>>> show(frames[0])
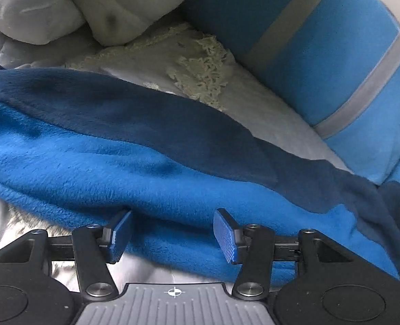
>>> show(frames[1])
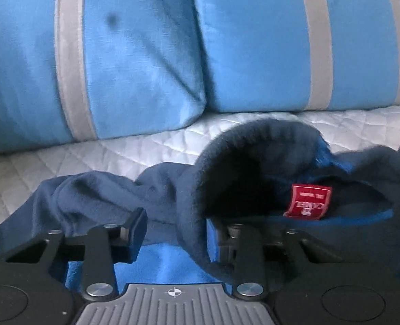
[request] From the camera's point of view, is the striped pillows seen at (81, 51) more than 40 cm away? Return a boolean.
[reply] False
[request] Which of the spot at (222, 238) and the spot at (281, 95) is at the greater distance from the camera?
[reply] The spot at (281, 95).
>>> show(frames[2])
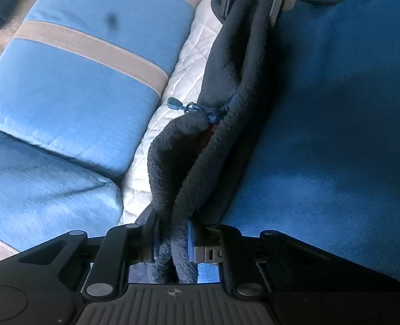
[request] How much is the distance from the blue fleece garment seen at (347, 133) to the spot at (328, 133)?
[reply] Roughly 1.5 cm.
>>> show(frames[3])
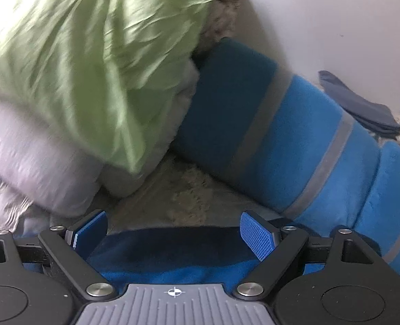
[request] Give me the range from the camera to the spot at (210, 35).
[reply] Roughly 54.6 cm.
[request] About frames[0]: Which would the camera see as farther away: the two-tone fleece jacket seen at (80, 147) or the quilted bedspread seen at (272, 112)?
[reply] The quilted bedspread.
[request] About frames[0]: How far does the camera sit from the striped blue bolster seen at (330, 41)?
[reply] Roughly 37.5 cm.
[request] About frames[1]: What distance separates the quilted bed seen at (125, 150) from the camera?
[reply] Roughly 34.2 cm.
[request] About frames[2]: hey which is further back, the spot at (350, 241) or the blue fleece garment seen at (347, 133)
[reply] The blue fleece garment seen at (347, 133).
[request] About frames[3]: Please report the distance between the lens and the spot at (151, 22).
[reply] Roughly 25.5 cm.
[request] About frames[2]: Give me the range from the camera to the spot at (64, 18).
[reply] Roughly 35.2 cm.
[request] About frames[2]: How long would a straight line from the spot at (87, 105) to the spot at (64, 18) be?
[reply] Roughly 17.8 cm.
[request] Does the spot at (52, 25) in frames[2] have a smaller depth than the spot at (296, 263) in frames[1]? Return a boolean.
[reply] False
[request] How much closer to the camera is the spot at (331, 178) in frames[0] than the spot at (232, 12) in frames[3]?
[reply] 38.4 cm.
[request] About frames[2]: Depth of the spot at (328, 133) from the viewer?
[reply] Roughly 15.3 cm.
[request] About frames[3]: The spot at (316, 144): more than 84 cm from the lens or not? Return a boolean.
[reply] False
